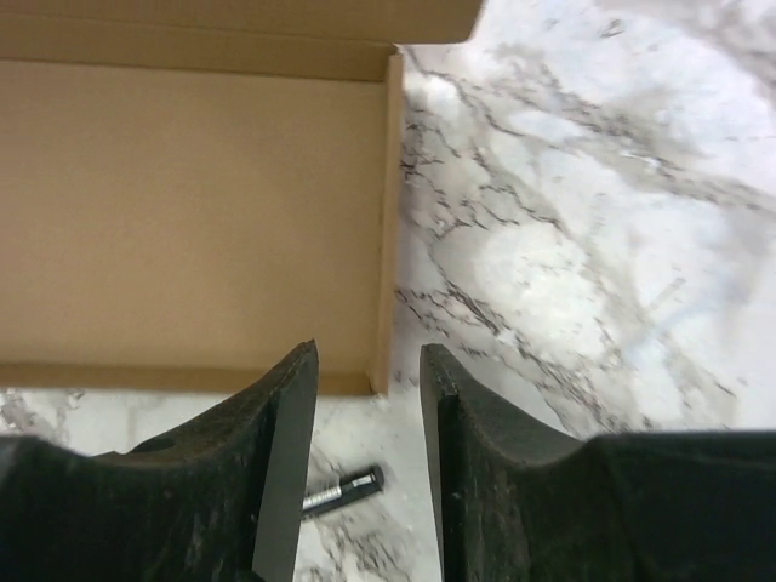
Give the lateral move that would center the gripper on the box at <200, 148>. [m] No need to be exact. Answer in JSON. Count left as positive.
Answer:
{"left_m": 0.07}
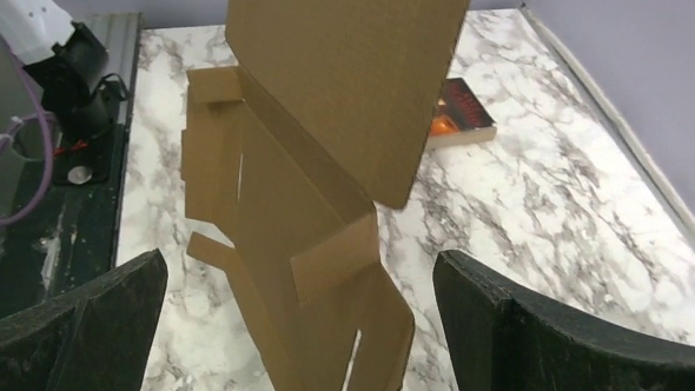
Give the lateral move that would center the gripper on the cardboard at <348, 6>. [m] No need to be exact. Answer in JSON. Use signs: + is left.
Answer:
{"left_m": -0.02}
